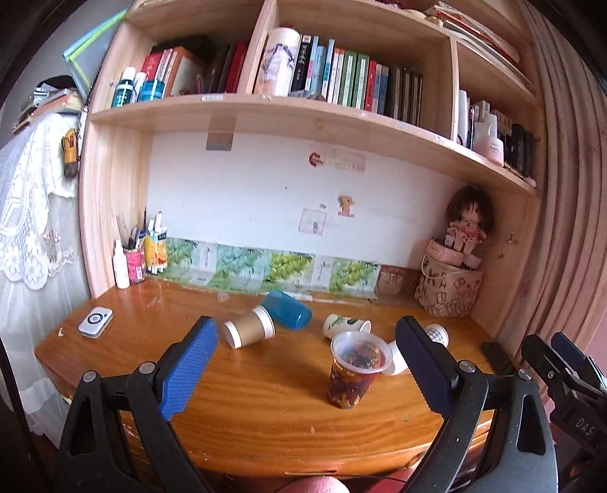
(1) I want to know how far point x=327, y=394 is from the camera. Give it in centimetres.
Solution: ~33.1 centimetres.
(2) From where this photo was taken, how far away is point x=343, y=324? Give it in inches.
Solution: ~17.8 inches.
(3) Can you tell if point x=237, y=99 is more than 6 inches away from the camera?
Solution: Yes.
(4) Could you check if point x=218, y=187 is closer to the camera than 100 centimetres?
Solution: Yes.
